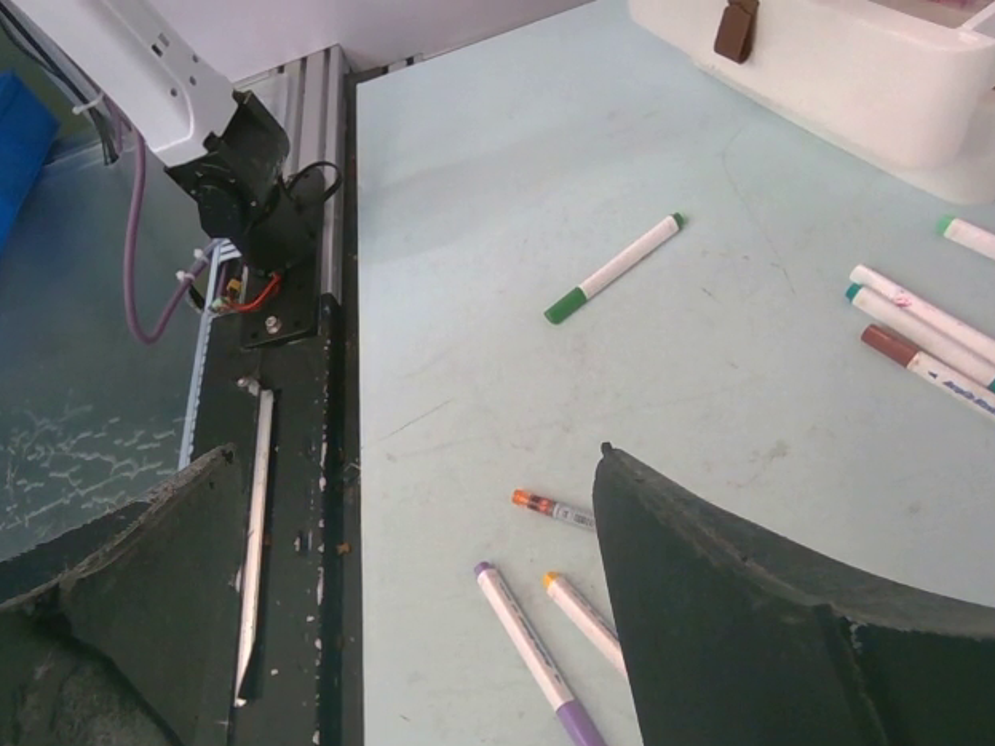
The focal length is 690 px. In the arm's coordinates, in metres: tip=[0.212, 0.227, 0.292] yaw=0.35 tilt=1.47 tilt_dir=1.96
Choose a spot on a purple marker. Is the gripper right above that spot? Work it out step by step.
Purple marker: pixel (570, 711)
Going straight down, the gripper lands at: (583, 680)
Offset right in the picture ≈ -0.007 m
Offset up in the picture ≈ -0.017 m
Picture right, in the arm's axes = (cos(yaw), sin(yaw)) = (cos(0.35), sin(0.35)) = (0.939, 0.343)
Picture up, in the arm's axes = (-sin(yaw), cos(yaw)) = (-0.343, 0.939)
Move = offset right · picture right + offset up · picture up = -0.007 · (0.939, 0.343) + (-0.017) · (-0.343, 0.939) = (-0.001, -0.018) m
Goal = tip + move = (0.212, 0.227) + (-0.001, -0.018) = (0.211, 0.209) m
Length of the move = √((-0.001)² + (-0.018)²) = 0.018 m
Lined up (within 0.02 m)? 0.018 < 0.02, so yes
